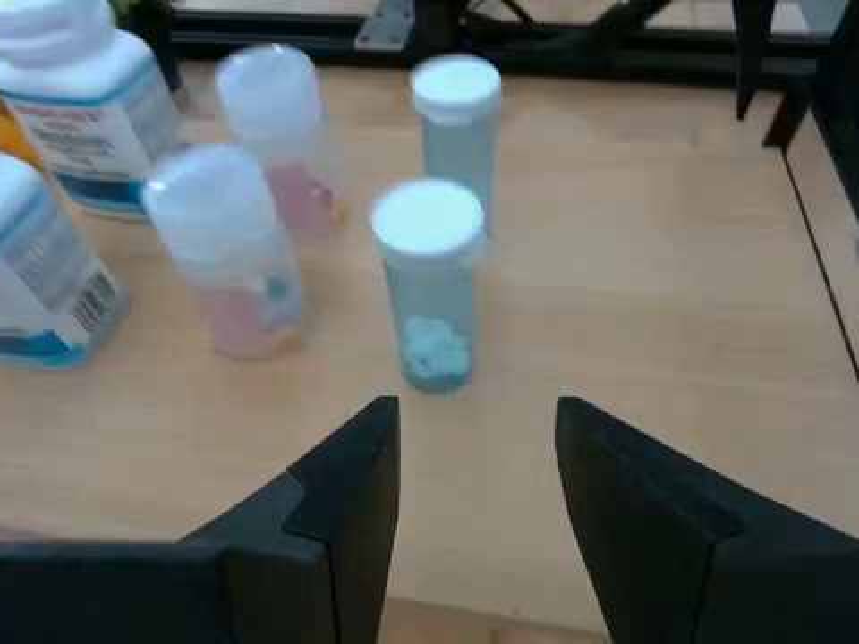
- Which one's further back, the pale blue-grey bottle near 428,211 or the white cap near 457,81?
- The white cap.
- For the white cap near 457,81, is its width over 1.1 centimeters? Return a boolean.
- True
